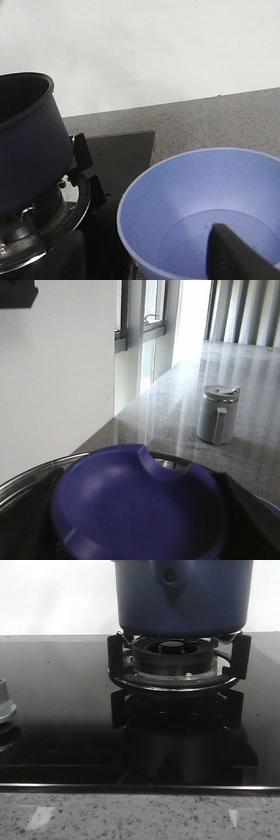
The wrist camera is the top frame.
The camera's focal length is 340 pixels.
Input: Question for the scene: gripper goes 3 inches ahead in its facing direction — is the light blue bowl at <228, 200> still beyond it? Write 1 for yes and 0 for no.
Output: 1
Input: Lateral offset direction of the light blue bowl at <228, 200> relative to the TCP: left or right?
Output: Right
